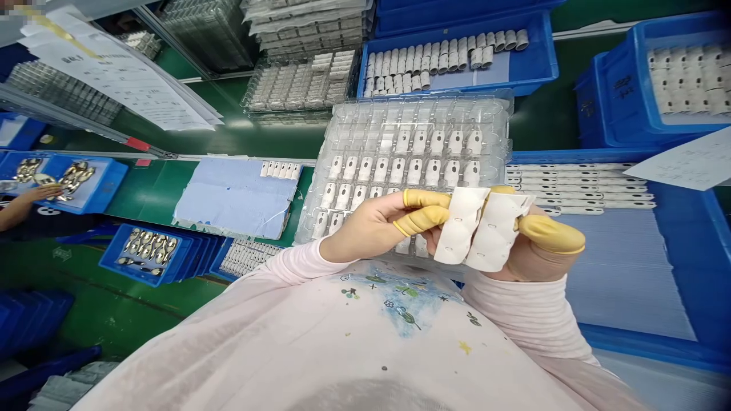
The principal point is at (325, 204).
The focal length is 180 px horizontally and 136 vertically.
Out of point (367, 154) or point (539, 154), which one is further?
point (539, 154)

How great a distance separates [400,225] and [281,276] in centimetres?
22.6

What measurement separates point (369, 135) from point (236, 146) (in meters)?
1.654

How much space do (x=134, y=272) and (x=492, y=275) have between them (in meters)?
1.984

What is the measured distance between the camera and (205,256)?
4.446 feet

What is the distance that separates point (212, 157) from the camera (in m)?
0.799

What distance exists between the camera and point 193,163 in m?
0.910

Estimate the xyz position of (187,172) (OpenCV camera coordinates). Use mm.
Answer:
(-689, -213, 898)

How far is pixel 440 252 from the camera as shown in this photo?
5.55 inches

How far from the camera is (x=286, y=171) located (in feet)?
2.192

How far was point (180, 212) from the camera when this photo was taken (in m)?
0.774

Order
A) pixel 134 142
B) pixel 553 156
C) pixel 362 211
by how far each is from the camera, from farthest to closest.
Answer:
pixel 134 142 → pixel 553 156 → pixel 362 211

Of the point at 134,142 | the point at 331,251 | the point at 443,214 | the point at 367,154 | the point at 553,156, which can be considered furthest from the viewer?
the point at 134,142

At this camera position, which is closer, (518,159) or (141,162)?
(518,159)

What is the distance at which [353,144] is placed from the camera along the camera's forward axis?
425 millimetres

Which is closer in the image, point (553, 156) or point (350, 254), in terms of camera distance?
point (350, 254)

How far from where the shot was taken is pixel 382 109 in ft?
1.427

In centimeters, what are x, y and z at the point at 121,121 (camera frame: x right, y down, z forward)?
(-124.7, -67.2, 109.4)

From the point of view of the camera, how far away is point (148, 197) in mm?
887

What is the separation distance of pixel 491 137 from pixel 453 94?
0.482 ft

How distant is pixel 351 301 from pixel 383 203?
0.479ft

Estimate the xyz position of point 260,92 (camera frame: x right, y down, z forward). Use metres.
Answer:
(-0.294, -0.679, 0.818)

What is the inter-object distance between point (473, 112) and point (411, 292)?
492 mm
